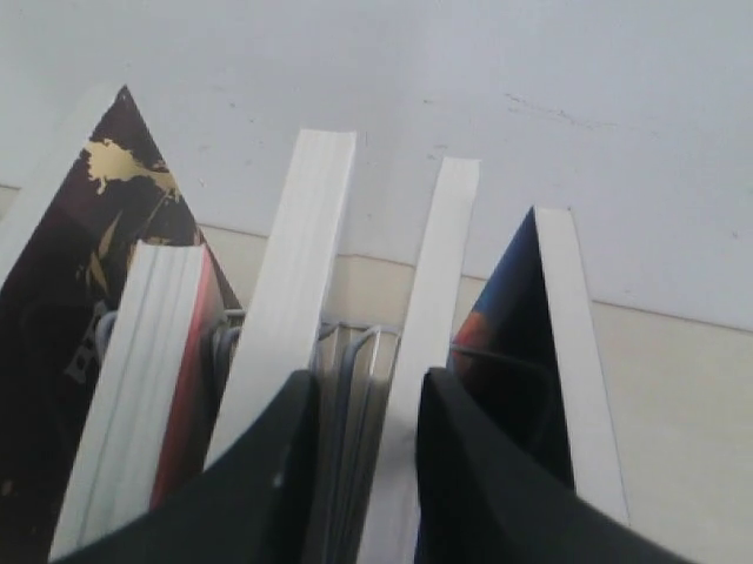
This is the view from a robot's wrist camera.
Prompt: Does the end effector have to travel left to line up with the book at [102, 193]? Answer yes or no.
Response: Yes.

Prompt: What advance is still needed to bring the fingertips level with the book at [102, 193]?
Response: It's 3 inches.

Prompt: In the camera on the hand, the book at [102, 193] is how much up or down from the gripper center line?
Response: Estimate: 1 inch up.

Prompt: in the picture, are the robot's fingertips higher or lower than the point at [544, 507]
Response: The robot's fingertips are higher in the picture.

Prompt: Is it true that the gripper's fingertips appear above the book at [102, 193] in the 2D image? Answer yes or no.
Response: No.

